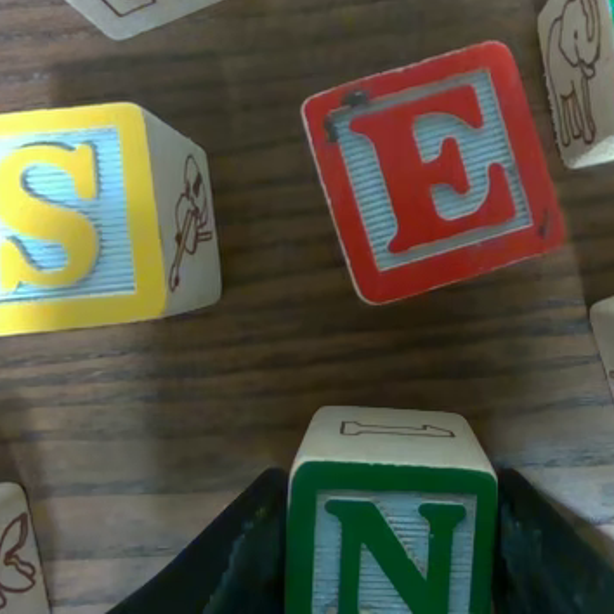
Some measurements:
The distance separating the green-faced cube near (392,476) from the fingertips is 1.9 centimeters.
